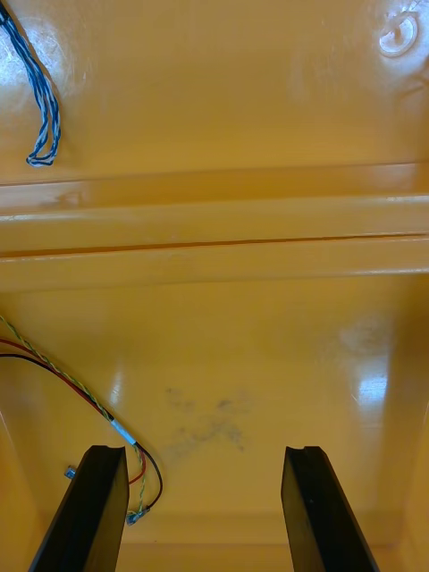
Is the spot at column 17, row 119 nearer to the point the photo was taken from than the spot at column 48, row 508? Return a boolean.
True
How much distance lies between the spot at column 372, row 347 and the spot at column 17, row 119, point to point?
Approximately 23.6 centimeters
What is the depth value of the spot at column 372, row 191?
Approximately 12.9 centimeters
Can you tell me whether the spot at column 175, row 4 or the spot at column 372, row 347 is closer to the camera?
The spot at column 175, row 4
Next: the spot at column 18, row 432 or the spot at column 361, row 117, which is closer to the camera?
The spot at column 361, row 117
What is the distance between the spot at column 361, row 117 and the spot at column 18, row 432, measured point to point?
Approximately 29.9 centimeters
